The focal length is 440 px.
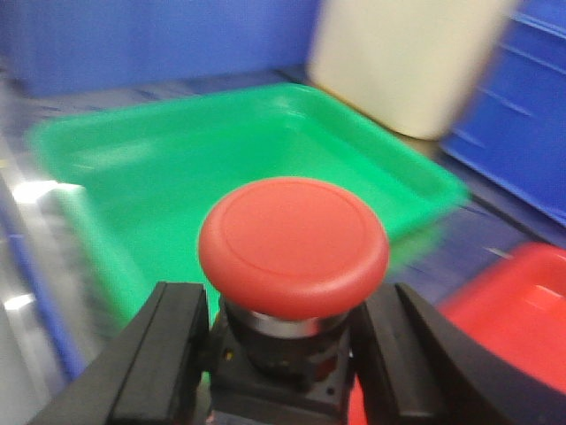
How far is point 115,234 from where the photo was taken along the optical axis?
335 millimetres

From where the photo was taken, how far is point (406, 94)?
0.52 meters

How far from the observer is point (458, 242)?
40.4 cm

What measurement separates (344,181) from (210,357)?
0.36 m

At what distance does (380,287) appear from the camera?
0.11m

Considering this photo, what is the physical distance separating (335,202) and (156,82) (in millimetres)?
505

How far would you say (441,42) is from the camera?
473mm

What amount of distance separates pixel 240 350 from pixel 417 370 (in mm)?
40

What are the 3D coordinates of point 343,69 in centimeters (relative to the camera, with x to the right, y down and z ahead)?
(7.9, -17.2, 58.3)

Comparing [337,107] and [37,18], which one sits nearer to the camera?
[37,18]

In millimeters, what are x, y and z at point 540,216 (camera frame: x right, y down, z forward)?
(269, 19, 464)

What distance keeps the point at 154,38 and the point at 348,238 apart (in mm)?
494

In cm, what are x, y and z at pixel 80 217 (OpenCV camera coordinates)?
(-14.1, 1.3, 30.5)

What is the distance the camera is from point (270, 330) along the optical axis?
9.1 cm

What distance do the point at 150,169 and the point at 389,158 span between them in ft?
0.80

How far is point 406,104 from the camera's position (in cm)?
52.9

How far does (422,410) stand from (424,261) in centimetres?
31.0

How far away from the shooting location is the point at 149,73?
21.13 inches

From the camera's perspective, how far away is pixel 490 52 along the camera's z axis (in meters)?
0.48

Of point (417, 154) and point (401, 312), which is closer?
point (401, 312)

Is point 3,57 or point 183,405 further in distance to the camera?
point 3,57

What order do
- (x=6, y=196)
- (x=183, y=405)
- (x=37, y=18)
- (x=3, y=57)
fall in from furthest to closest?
(x=3, y=57) → (x=37, y=18) → (x=6, y=196) → (x=183, y=405)

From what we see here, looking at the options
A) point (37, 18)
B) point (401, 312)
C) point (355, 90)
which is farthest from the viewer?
point (355, 90)
